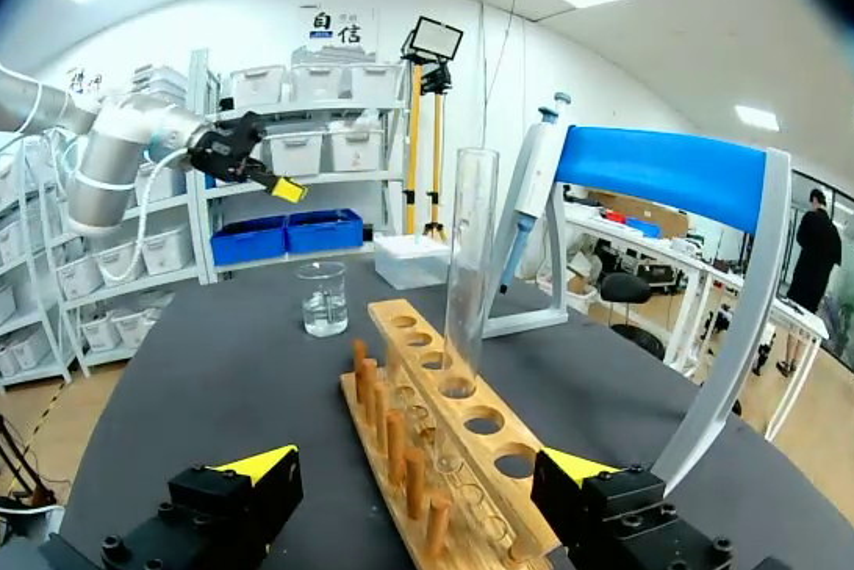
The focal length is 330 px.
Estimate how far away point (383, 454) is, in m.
0.23
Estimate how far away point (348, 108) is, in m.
1.45
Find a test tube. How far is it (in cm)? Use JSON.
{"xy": [477, 165], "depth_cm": 12.7}
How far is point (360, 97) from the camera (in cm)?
142.9
